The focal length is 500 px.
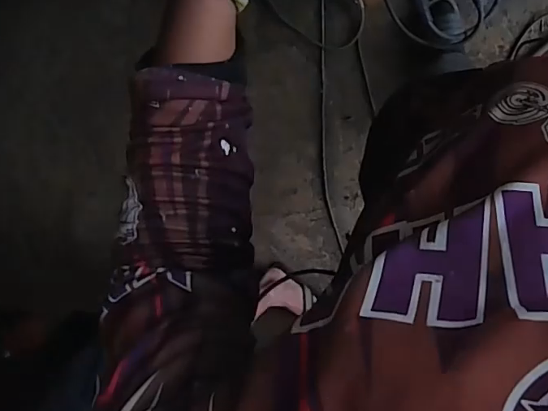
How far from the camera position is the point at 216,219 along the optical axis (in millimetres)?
336

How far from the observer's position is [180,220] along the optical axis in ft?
1.050

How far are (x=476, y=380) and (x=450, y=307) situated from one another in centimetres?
4.5

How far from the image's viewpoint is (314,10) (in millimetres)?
1231

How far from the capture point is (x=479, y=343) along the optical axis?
6.91 inches

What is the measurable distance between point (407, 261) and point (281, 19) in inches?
45.85

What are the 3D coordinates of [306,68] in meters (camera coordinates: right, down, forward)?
(0.076, -0.359, 1.297)

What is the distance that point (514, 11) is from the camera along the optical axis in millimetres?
1039

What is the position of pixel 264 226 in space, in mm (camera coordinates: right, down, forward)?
(-32, 64, 1574)

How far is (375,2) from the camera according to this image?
1.132 metres

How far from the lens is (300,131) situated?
136.9 cm

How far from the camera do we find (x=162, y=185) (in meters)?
0.318

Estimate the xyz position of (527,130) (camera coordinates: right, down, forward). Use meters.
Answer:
(0.129, -0.039, 0.231)

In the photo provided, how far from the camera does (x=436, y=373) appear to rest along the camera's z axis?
0.548 feet
